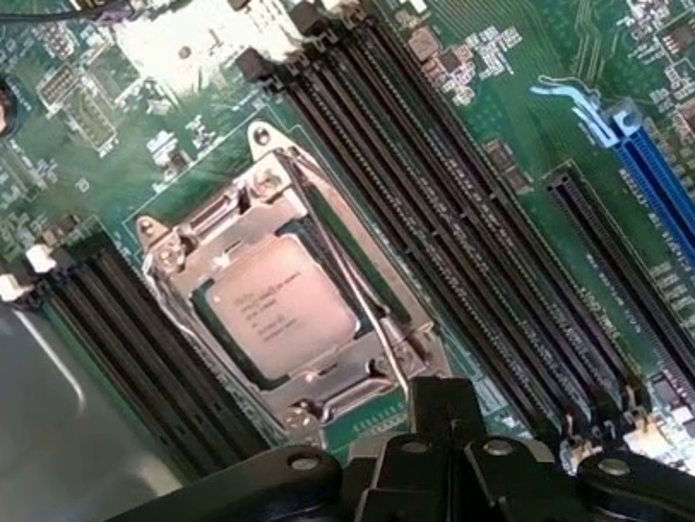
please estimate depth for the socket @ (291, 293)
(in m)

Around 0.217 m

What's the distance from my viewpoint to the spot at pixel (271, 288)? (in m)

Around 0.219 m

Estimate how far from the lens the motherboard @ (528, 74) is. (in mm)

Around 178 mm

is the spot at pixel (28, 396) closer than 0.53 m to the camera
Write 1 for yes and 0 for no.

1

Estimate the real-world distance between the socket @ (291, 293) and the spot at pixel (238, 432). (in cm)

Around 6.7 cm

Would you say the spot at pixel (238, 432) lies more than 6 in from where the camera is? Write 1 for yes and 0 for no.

1

